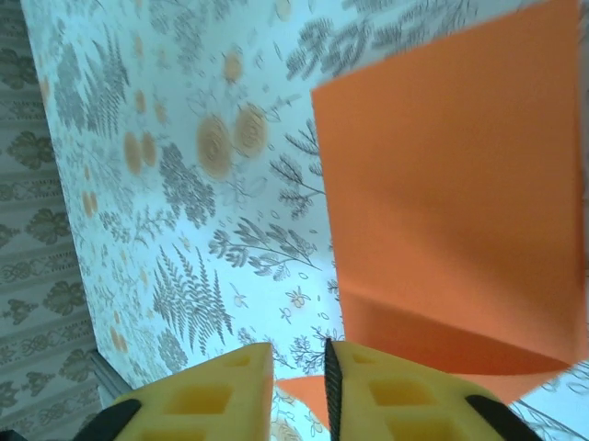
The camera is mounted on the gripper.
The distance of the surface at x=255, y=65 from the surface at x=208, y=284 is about 164 millimeters.
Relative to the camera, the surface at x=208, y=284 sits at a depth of 276 millimeters.
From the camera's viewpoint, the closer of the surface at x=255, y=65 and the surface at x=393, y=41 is the surface at x=393, y=41.
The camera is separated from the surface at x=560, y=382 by 113 millimeters.
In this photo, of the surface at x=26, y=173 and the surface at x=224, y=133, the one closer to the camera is the surface at x=224, y=133.
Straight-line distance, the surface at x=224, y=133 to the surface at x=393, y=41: 122 millimeters.
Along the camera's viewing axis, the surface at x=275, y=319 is 220 millimeters out.
